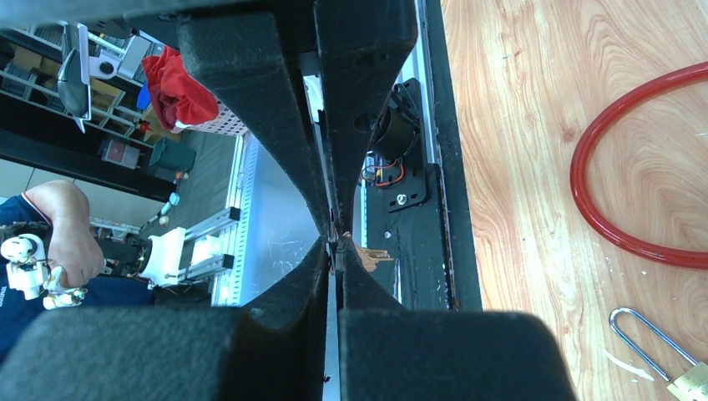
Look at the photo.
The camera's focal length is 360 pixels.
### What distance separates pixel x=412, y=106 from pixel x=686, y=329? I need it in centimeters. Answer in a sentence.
Between pixel x=412, y=106 and pixel x=686, y=329, the distance is 36.9 cm.

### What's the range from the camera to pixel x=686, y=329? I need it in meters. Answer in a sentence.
From the lens, pixel x=686, y=329 is about 0.258 m away.

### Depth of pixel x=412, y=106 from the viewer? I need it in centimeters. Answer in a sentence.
The camera sees pixel x=412, y=106 at a depth of 50.6 cm.

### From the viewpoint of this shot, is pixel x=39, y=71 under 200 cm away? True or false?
false

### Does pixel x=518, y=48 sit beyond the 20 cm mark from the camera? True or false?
true

